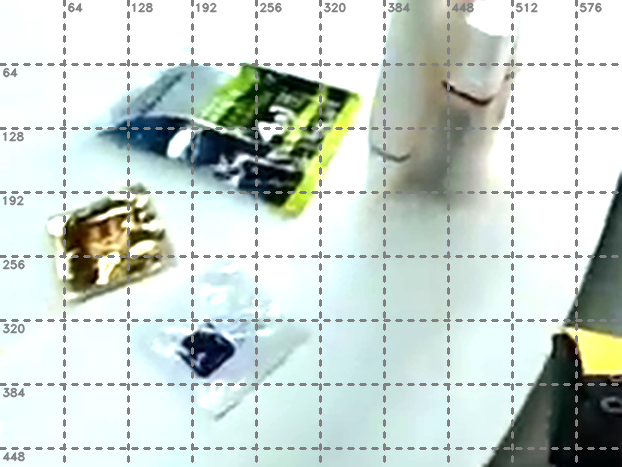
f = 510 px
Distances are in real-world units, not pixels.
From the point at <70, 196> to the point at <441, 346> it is two hundred thirty-four millimetres.
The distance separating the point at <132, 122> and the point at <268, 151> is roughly one hundred millimetres.
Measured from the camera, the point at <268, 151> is three hundred twenty millimetres away.
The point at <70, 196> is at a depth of two hundred ninety millimetres.
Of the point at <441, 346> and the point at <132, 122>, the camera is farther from the point at <132, 122>.
